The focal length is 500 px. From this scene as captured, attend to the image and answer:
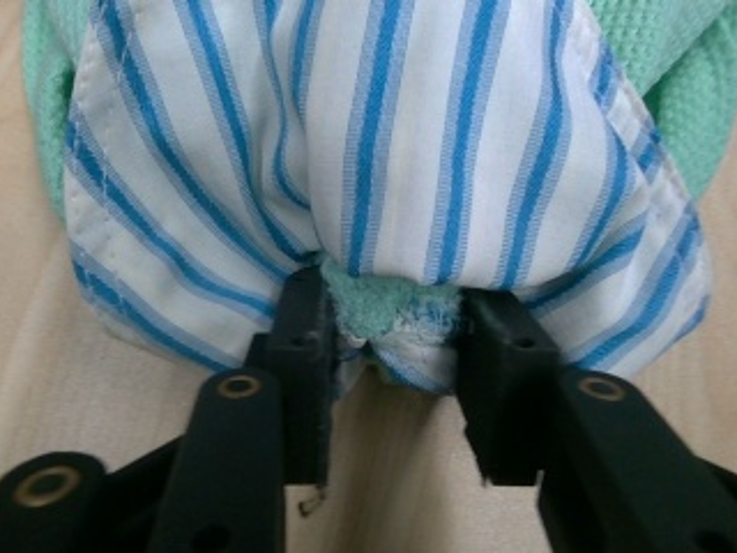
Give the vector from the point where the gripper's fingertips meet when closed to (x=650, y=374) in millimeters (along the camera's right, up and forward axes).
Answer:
(61, -17, 7)

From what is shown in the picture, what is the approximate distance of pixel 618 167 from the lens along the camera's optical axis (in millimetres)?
72

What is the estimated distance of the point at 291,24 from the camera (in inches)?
2.70

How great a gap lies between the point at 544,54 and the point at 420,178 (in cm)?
2.4

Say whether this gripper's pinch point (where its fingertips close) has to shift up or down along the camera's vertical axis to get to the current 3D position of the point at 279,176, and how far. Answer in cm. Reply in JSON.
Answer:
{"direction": "up", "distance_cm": 2.2}

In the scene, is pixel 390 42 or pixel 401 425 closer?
pixel 390 42

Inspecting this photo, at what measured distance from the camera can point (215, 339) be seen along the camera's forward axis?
0.085 meters

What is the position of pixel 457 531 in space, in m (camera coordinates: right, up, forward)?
(0.019, -0.055, 0.109)

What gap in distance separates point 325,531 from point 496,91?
9.2cm

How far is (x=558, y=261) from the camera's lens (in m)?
0.078

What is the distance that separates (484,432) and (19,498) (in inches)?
2.38

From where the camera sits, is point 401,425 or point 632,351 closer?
point 632,351

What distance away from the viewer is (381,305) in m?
0.083

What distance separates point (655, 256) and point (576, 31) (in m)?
0.037

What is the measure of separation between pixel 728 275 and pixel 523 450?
8.7cm

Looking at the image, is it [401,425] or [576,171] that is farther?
[401,425]

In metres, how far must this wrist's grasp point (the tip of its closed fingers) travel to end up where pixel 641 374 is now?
0.062

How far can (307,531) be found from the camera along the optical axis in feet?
0.345

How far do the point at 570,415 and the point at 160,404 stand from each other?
0.273 ft

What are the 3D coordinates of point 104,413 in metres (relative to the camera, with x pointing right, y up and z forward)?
(-0.057, -0.030, 0.105)

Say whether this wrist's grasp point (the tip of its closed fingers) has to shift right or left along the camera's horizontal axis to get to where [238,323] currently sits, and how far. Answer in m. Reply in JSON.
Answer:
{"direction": "left", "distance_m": 0.028}

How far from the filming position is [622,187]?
0.073 meters

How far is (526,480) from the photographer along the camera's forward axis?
77 millimetres

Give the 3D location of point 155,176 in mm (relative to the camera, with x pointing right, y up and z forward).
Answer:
(-34, 16, 78)

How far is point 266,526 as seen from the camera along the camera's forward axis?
46 mm
